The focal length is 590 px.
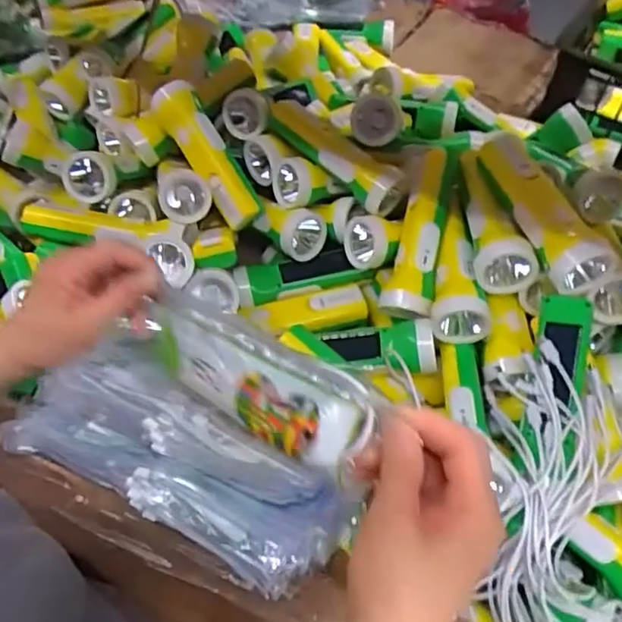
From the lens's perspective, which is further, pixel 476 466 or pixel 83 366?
pixel 83 366

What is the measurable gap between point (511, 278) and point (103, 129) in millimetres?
508

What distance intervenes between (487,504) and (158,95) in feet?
1.77

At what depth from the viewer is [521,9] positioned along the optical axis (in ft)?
4.30

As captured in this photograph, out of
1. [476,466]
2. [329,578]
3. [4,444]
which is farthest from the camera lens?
[4,444]

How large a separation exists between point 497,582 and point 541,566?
0.111ft

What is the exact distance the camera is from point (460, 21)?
98.6 centimetres

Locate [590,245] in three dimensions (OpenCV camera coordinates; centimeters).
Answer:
(22.3, -5.2, 46.9)

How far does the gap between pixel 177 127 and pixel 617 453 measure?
0.52 metres

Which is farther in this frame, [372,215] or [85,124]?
[85,124]

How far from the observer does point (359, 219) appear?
590mm

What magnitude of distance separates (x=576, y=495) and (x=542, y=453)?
0.04 m

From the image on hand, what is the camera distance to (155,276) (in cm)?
39.3

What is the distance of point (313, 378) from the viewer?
326mm

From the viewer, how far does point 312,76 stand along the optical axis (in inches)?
30.04

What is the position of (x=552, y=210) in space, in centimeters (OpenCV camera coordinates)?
(20.9, -8.7, 50.8)

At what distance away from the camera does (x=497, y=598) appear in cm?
43.8

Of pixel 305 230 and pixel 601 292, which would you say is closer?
pixel 601 292

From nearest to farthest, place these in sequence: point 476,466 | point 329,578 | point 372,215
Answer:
1. point 476,466
2. point 329,578
3. point 372,215

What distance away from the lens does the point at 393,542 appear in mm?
266

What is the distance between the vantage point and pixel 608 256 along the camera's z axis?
1.538ft

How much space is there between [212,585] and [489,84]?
804mm

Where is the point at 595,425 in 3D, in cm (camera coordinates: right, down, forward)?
(22.5, 9.1, 46.5)
